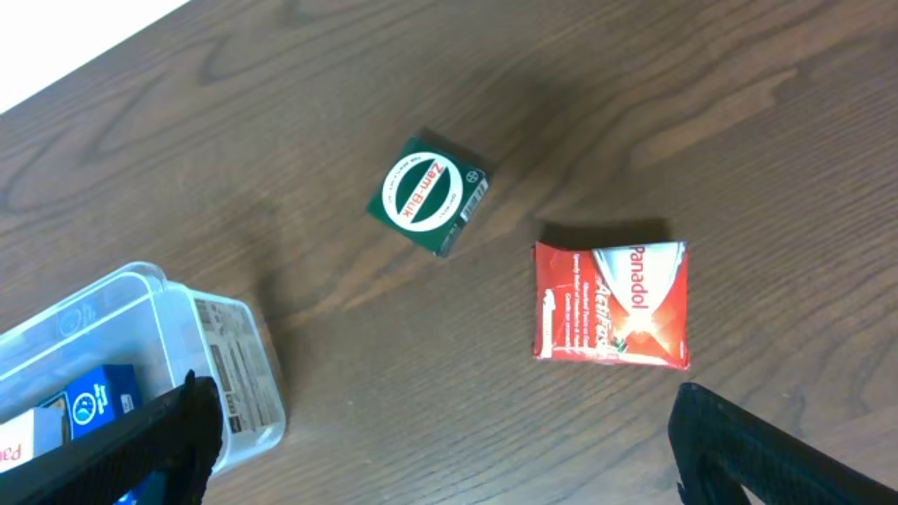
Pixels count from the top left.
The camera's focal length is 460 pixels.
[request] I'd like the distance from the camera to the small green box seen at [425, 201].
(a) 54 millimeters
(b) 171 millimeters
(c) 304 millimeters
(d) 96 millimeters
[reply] (c) 304 millimeters
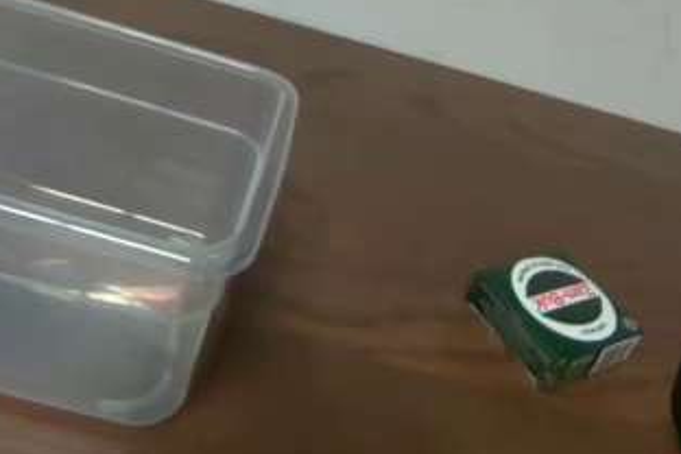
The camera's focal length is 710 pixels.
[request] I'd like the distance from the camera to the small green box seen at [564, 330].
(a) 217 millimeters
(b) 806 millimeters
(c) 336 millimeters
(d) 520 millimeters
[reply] (c) 336 millimeters
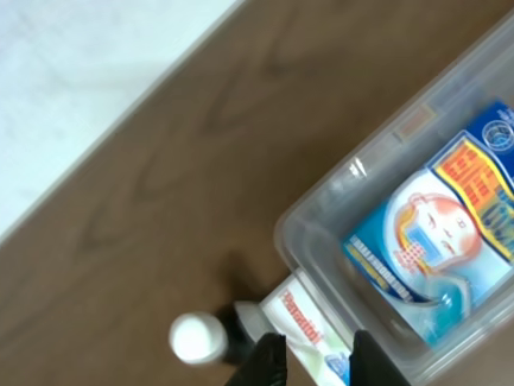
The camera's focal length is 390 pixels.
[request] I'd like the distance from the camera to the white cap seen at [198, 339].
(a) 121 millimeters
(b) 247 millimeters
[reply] (b) 247 millimeters
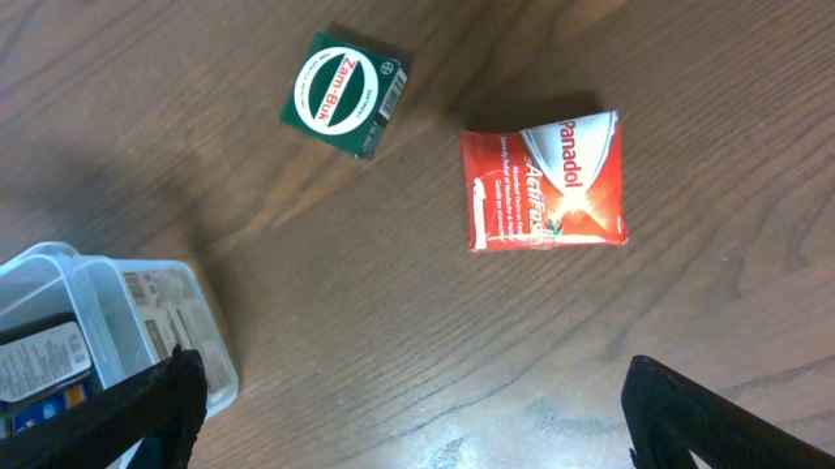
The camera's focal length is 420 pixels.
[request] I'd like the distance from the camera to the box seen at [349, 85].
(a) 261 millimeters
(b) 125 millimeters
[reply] (a) 261 millimeters
